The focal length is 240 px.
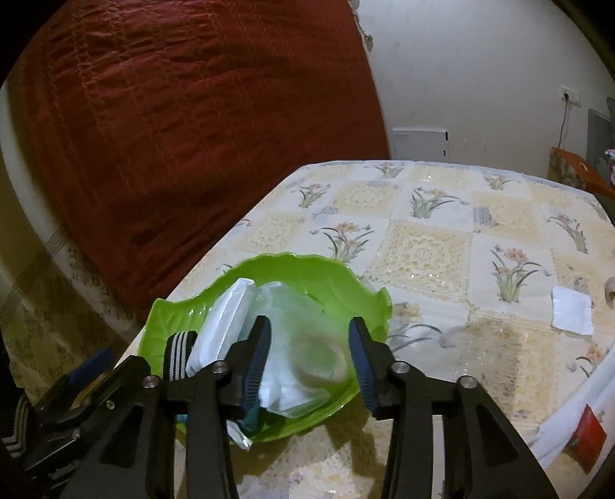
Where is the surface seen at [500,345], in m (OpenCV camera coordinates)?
(0.152, 0.067, 0.132)

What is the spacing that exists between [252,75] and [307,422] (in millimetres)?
813

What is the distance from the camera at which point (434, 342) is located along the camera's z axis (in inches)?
6.26

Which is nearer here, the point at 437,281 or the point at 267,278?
the point at 437,281

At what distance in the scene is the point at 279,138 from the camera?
697 millimetres

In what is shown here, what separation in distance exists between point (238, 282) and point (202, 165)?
48.2 cm

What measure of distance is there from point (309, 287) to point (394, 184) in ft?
0.765

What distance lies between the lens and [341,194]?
36.1 centimetres

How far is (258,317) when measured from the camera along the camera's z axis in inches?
4.56

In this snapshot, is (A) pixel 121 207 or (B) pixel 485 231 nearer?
(B) pixel 485 231

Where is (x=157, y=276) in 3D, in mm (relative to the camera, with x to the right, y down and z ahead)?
(-354, 39, 475)

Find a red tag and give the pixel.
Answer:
(588, 430)

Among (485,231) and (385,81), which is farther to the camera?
(385,81)

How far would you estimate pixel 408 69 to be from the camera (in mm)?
1052

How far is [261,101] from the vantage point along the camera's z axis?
1.984ft

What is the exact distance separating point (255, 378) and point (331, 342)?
7.6cm

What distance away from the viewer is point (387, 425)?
0.128 m

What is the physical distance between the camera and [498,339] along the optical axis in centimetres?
13.6

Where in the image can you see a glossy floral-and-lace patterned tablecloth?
[423, 246]

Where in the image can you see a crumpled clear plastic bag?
(308, 346)
